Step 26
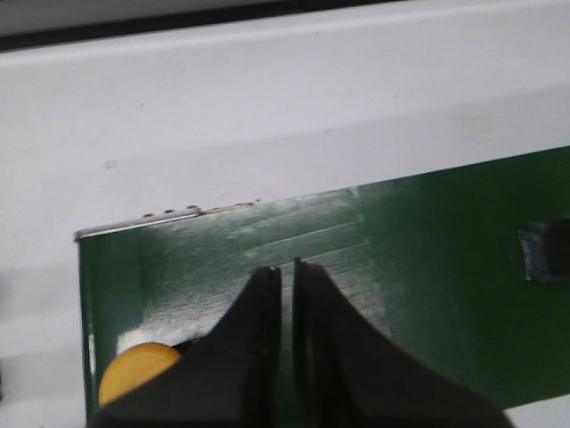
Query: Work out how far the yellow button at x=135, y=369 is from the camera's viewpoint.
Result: Around 7.5 in.
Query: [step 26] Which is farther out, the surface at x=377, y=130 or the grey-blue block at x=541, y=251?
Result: The surface at x=377, y=130.
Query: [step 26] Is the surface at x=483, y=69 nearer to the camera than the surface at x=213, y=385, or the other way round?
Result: The surface at x=213, y=385.
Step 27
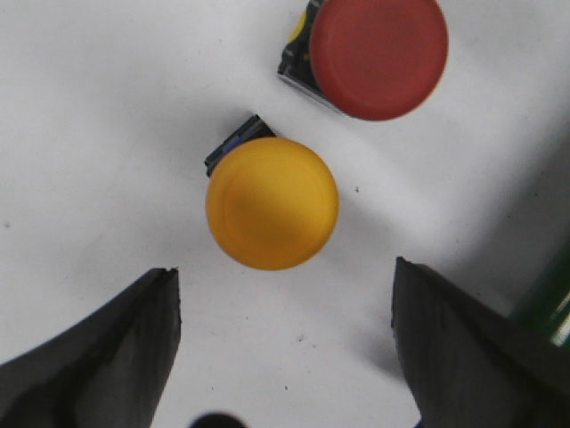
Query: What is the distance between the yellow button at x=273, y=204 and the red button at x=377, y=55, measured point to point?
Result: Around 1.9 in.
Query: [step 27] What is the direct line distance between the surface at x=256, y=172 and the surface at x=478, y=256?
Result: Around 5.8 in.
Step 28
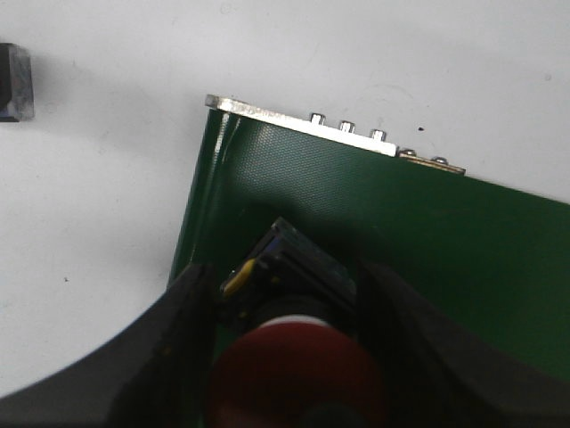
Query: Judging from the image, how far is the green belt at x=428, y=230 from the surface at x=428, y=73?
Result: Around 4.2 in.
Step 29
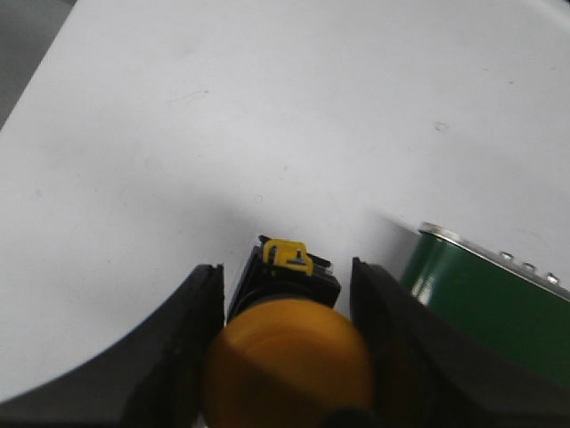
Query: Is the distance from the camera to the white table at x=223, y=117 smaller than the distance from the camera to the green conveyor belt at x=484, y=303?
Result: No.
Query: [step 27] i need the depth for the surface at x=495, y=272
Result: Around 8.7 in.
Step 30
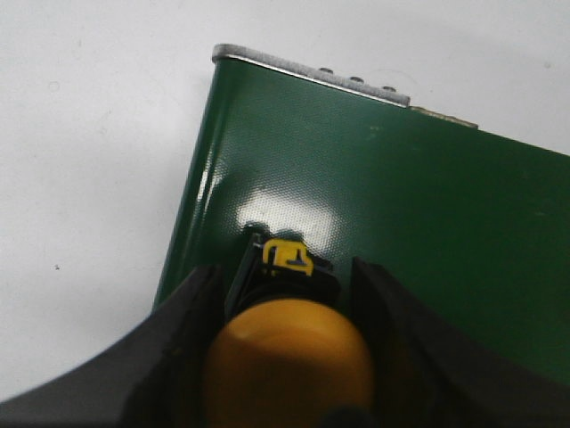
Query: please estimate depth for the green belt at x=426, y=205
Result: Around 7.1 in.
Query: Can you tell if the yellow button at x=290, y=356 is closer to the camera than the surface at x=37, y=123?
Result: Yes.
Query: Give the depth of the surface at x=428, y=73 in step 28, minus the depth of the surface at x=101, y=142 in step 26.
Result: -4.1 in.
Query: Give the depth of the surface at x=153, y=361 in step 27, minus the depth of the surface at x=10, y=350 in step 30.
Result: -4.9 in.
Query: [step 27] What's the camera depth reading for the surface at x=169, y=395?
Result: Around 8.5 in.
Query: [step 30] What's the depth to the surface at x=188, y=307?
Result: Around 3.8 in.
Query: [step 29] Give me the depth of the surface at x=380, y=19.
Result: Around 11.0 in.
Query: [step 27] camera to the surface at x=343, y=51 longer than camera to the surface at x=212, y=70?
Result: No.
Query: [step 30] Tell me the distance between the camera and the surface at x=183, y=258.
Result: Around 6.6 in.
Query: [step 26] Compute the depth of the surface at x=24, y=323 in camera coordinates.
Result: Around 12.6 in.
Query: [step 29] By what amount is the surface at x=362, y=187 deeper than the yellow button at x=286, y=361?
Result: Around 7.2 in.
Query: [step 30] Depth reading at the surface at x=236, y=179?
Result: Around 6.7 in.
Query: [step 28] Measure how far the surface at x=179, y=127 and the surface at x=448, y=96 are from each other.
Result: Around 6.1 in.
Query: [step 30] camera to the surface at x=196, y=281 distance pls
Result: Around 4.4 in.
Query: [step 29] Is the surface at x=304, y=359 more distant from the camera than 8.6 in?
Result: No.
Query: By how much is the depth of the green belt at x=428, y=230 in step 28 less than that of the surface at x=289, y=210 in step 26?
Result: 3.4 in.
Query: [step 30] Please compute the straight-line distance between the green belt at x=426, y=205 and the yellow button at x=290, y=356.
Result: Around 4.2 in.
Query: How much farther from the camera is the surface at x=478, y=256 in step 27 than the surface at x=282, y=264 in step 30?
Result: 3.2 in.
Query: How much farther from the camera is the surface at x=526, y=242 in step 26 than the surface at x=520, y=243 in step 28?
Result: 3.1 in.
